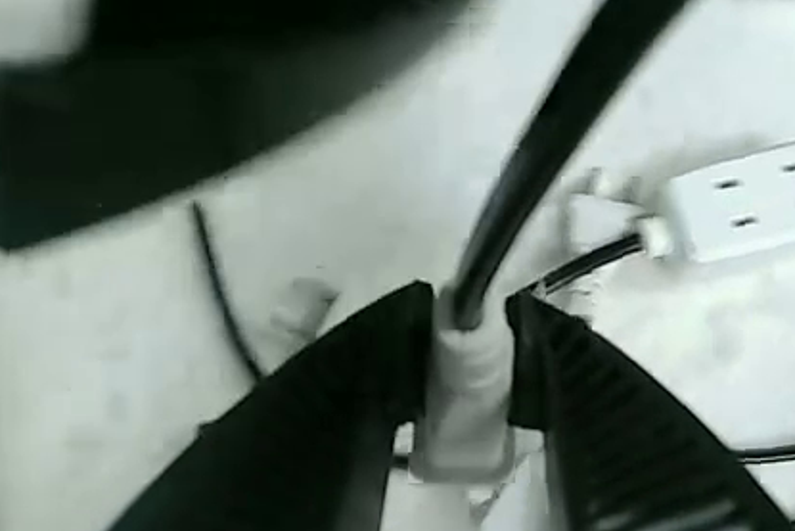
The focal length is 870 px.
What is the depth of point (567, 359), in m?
0.119
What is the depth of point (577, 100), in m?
0.078
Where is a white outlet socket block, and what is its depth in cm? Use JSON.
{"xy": [761, 202], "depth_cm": 25.3}
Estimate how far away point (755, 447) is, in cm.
23.4
